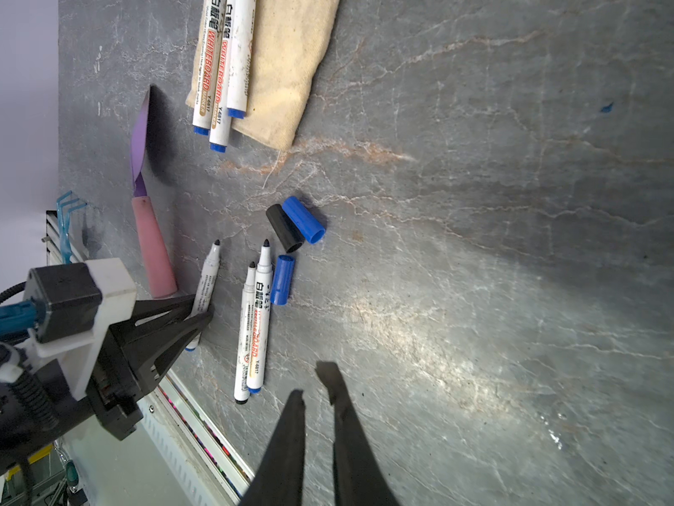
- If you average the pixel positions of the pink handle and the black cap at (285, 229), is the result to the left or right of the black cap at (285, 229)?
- left
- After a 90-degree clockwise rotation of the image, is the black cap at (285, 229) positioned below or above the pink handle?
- below
